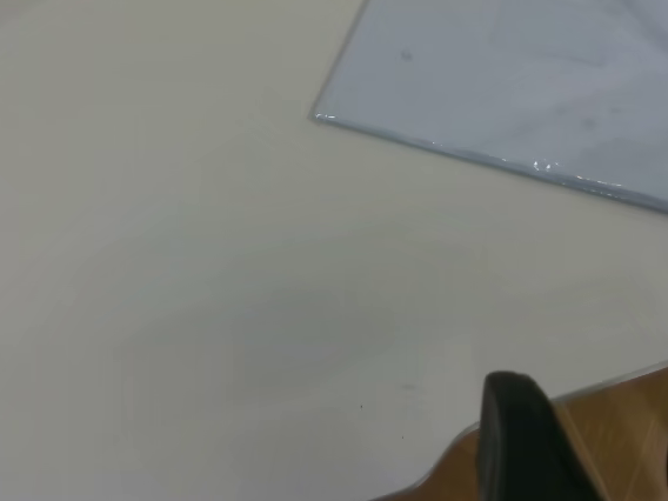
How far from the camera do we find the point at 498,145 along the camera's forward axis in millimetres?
558

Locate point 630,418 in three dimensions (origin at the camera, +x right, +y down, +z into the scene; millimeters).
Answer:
(530, 300, 1301)

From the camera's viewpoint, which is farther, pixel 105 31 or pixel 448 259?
pixel 105 31

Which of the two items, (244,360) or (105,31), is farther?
(105,31)

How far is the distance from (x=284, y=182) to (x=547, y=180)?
0.652ft

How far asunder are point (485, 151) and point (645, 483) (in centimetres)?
94.6

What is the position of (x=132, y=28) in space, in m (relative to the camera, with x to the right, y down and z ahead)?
(-0.178, -0.196, 0.640)

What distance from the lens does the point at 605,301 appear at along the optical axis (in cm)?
49.7

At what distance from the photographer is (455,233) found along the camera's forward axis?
52.9cm

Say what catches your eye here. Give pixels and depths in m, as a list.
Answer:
- bag (507, 75): 0.586 m

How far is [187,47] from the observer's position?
2.057 feet

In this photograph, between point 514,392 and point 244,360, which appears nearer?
point 514,392

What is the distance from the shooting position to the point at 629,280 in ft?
1.650

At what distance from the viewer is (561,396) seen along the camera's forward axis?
1.554 feet

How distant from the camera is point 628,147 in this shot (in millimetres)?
546

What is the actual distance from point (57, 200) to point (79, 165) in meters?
0.035

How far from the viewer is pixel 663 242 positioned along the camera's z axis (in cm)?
51.3

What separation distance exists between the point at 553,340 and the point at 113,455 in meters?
0.302
